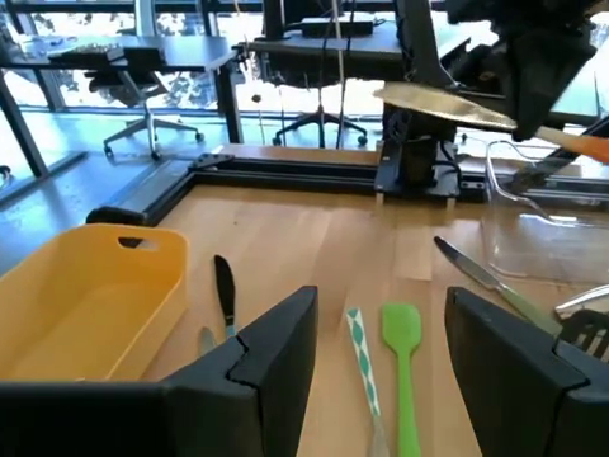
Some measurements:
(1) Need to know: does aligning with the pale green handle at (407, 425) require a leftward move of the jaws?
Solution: No.
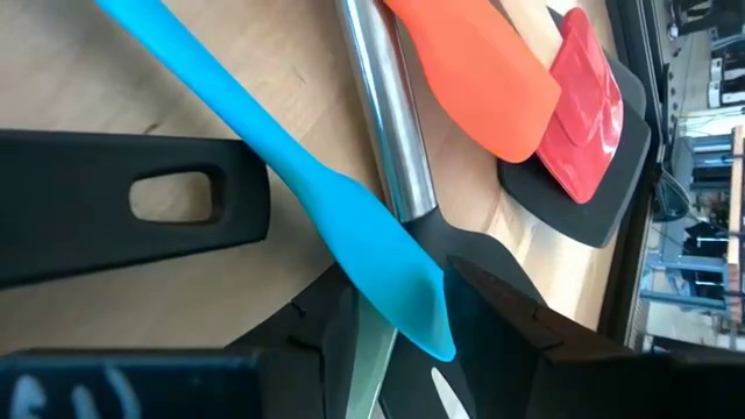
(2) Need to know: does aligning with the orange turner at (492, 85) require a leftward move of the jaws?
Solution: No.
